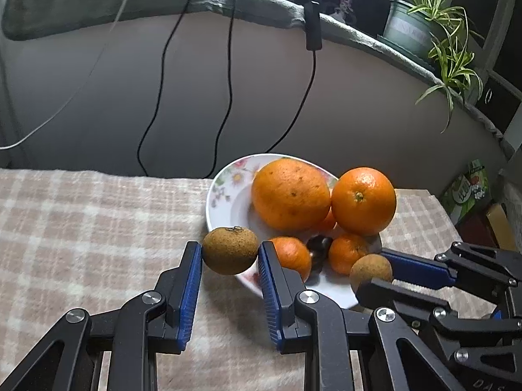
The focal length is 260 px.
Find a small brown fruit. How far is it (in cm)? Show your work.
Location: (230, 250)
Endpoints: (202, 252), (257, 249)
Size in pixels = sqrt((257 - 202)**2 + (252 - 249)**2) = 55 px
Actual size ~ 2.5 cm
Distance from the camera = focal length * actual size / size in pixels = 260 * 2.5 / 55 = 11.8 cm
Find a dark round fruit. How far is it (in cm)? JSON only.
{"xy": [319, 244], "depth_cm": 21.8}
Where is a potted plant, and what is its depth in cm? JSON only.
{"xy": [418, 19], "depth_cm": 31.8}
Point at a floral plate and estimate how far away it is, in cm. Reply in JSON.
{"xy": [224, 198], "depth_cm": 22.7}
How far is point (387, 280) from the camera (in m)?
0.118
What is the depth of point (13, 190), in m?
0.193
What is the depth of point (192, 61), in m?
0.308
